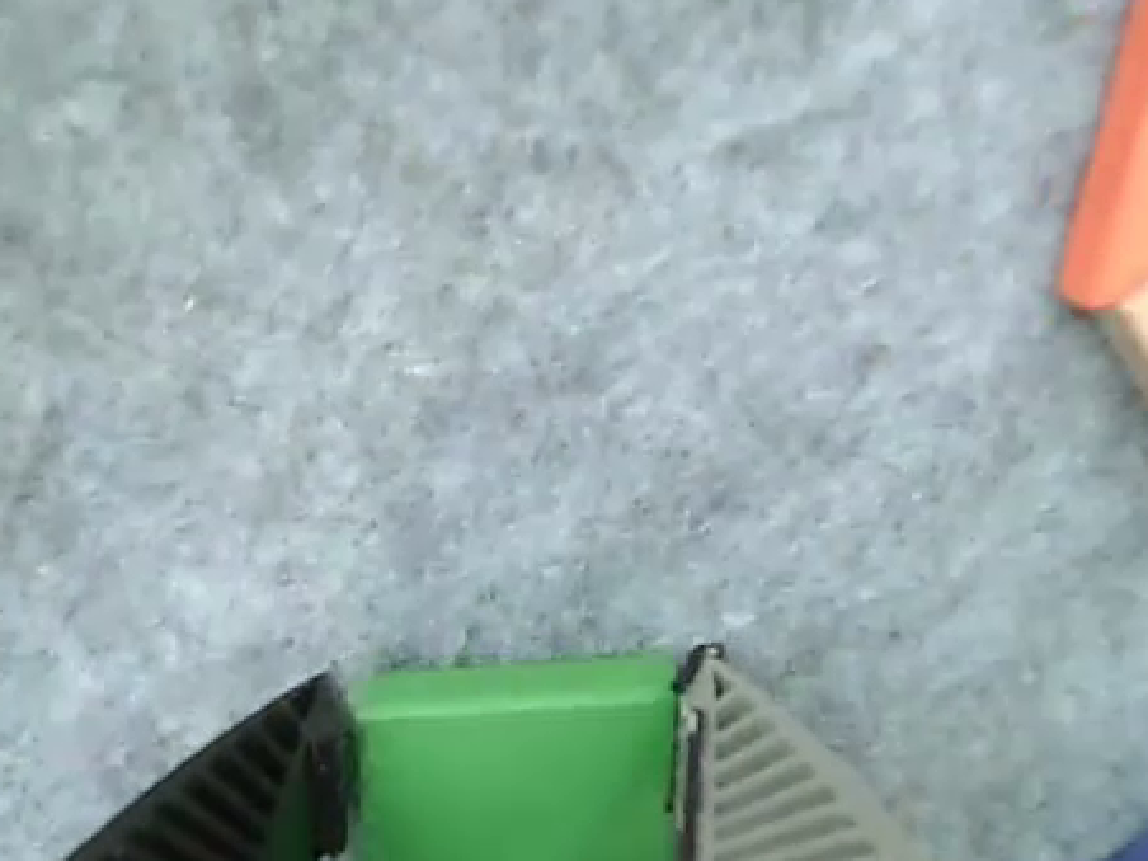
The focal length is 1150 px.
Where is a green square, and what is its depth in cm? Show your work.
Position in the image: (516, 829)
Opposite edges: (360, 826), (664, 809)
Apparent size = √((664 - 360)² + (826 - 809)²) = 304 px
Actual size ≈ 3.3 cm
Distance from the camera = focal length · actual size / apparent size = 1150 · 3.3 / 304 = 12.5 cm
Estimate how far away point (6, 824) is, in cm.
13.9
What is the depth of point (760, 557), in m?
0.122
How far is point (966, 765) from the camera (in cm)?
13.2
